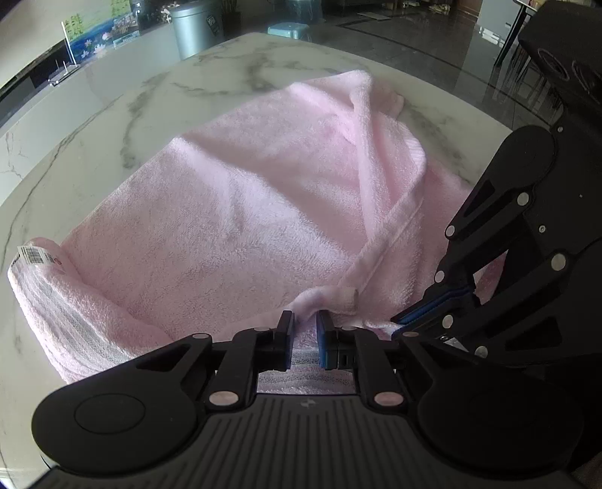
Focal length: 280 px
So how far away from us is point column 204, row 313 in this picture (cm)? Close to 18.5 cm.
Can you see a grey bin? yes
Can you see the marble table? yes
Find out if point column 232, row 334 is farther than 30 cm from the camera no
